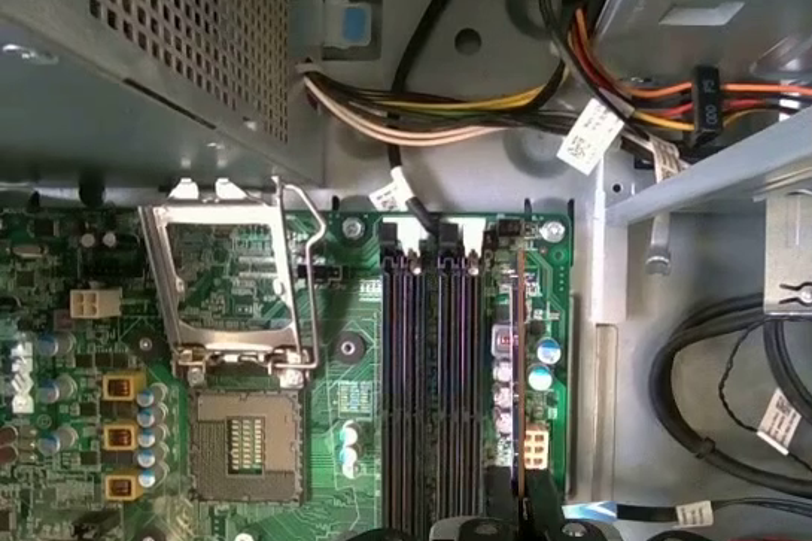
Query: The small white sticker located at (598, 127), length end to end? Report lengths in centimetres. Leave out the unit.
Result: 2.1
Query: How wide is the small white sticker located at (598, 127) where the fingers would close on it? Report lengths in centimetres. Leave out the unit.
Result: 1.3
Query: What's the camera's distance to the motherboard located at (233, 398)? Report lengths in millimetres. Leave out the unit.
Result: 215
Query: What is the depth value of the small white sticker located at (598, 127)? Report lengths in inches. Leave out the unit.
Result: 7.3
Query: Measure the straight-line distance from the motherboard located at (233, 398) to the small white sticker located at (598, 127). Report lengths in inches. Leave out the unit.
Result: 6.3
